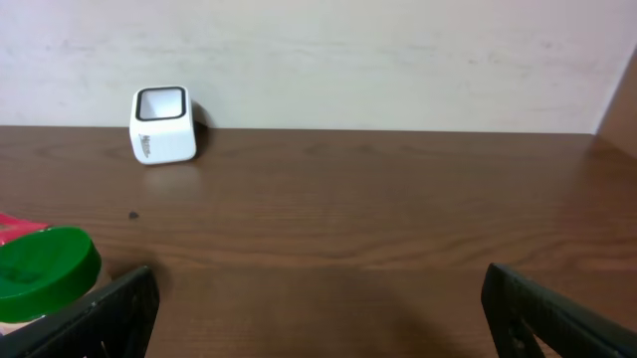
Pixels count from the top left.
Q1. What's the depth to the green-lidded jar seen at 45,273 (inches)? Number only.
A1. 7.9

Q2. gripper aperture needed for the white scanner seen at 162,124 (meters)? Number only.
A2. 0.085

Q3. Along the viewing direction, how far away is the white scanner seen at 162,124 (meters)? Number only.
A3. 0.467

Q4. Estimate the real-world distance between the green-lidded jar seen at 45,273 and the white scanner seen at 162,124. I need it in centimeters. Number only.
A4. 30.5

